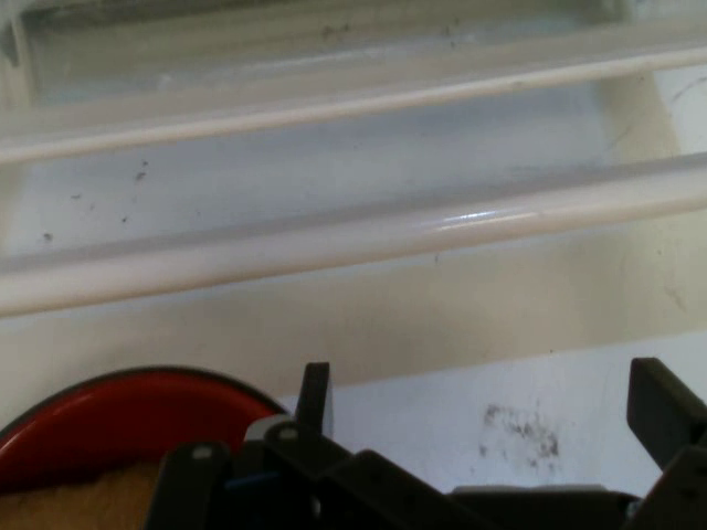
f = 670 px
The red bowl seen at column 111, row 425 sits 26.3 cm from the camera.
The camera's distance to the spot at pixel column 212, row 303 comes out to 34.1 cm.
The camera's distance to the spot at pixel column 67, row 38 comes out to 43.0 cm.
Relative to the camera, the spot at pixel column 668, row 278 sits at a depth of 33.6 cm.
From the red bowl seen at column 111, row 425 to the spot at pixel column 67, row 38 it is 28.1 cm.
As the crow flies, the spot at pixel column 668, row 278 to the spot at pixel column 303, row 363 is 18.6 cm.
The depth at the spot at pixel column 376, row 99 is 21.3 cm.
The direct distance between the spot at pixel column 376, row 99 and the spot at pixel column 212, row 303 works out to 16.7 cm.
